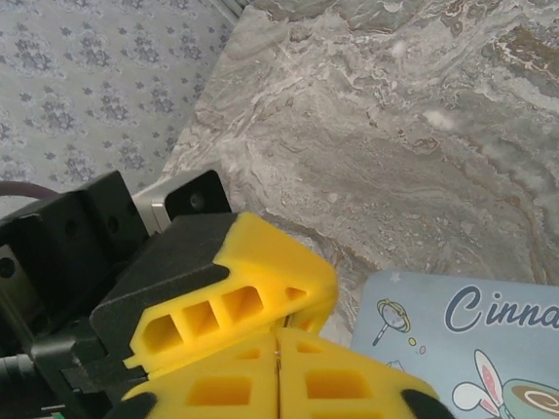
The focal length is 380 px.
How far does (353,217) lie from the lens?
33.6cm

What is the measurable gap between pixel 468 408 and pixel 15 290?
0.587 feet

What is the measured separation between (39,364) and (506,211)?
0.271 metres

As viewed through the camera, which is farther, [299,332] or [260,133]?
[260,133]

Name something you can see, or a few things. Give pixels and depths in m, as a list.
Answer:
- key (277, 387): 0.067 m

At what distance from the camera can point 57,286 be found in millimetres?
123

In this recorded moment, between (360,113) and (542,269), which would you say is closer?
(542,269)

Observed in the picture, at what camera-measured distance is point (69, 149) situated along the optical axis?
1.849ft

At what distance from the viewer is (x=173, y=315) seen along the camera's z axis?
10.1 cm

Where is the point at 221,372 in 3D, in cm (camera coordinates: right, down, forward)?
(-1.1, 3.1, 7.2)

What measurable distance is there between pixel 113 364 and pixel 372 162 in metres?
0.288

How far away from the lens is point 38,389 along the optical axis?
0.114 metres

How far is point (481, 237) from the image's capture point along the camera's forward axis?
261 millimetres

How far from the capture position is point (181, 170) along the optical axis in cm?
57.0

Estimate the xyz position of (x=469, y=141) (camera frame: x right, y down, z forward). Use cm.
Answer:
(14.8, -5.3, 29.5)

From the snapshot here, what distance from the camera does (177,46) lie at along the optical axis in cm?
65.3

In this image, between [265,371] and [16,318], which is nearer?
[265,371]

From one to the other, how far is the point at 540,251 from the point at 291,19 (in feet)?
1.499
